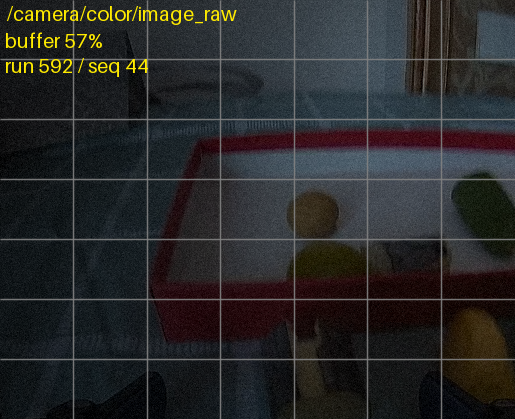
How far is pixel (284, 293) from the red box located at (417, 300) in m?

0.056

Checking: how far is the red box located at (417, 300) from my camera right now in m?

0.174

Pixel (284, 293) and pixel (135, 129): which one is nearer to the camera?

pixel (284, 293)

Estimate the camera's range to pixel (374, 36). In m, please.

0.752

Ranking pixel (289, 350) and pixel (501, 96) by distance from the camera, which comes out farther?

pixel (501, 96)

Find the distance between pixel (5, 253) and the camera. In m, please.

0.271

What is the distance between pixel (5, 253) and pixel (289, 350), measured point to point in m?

0.227

